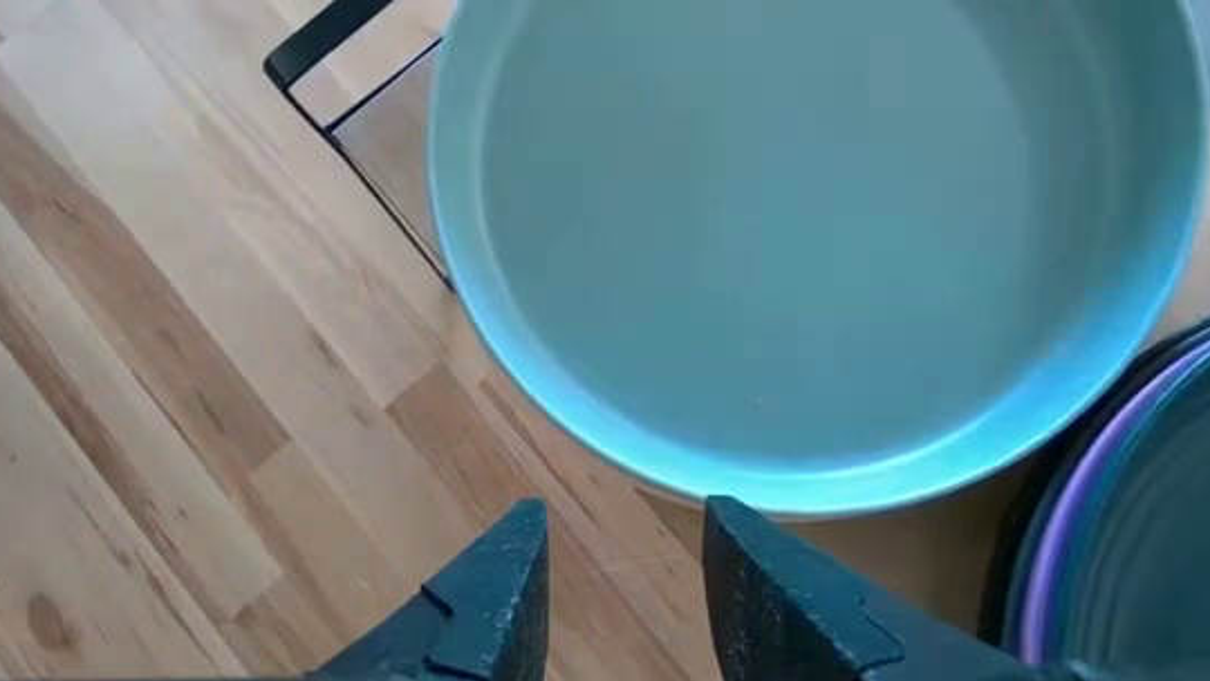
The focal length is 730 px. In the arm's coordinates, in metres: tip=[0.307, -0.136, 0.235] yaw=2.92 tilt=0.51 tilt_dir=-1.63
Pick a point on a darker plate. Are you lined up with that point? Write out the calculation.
Darker plate: pixel (1175, 558)
Where the gripper would land: (626, 515)
Error right in the picture ≈ 0.125 m
Error up in the picture ≈ -0.009 m
Picture right, in the arm's axes = (cos(yaw), sin(yaw)) = (cos(2.92), sin(2.92)) = (-0.976, 0.220)
Picture up, in the arm's axes = (-sin(yaw), cos(yaw)) = (-0.220, -0.976)
Move = error right × picture right + error up × picture up = 0.125 × (-0.976, 0.220) + (-0.009) × (-0.220, -0.976) = (-0.120, 0.036) m
New position = tip + move = (0.307, -0.136) + (-0.120, 0.036) = (0.187, -0.100) m
Distance to move = √((-0.120)² + 0.036²) = 0.125 m
Lined up (within 0.02 m)? 0.125 ≥ 0.02, so no
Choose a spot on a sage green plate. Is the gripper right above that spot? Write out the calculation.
Sage green plate: pixel (814, 225)
Where the gripper would land: (626, 515)
Error right in the picture ≈ 0.050 m
Error up in the picture ≈ 0.076 m
Picture right, in the arm's axes = (cos(yaw), sin(yaw)) = (cos(2.92), sin(2.92)) = (-0.976, 0.220)
Picture up, in the arm's axes = (-sin(yaw), cos(yaw)) = (-0.220, -0.976)
Move = error right × picture right + error up × picture up = 0.050 × (-0.976, 0.220) + 0.076 × (-0.220, -0.976) = (-0.066, -0.063) m
New position = tip + move = (0.307, -0.136) + (-0.066, -0.063) = (0.241, -0.199) m
Distance to move = √((-0.066)² + (-0.063)²) = 0.091 m
Lined up (within 0.02 m)? 0.091 ≥ 0.02, so no
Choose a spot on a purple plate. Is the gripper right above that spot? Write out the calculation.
Purple plate: pixel (1054, 527)
Where the gripper would land: (626, 515)
Error right in the picture ≈ 0.097 m
Error up in the picture ≈ -0.002 m
Picture right, in the arm's axes = (cos(yaw), sin(yaw)) = (cos(2.92), sin(2.92)) = (-0.976, 0.220)
Picture up, in the arm's axes = (-sin(yaw), cos(yaw)) = (-0.220, -0.976)
Move = error right × picture right + error up × picture up = 0.097 × (-0.976, 0.220) + (-0.002) × (-0.220, -0.976) = (-0.094, 0.023) m
New position = tip + move = (0.307, -0.136) + (-0.094, 0.023) = (0.213, -0.113) m
Distance to move = √((-0.094)² + 0.023²) = 0.097 m
Lined up (within 0.02 m)? 0.097 ≥ 0.02, so no
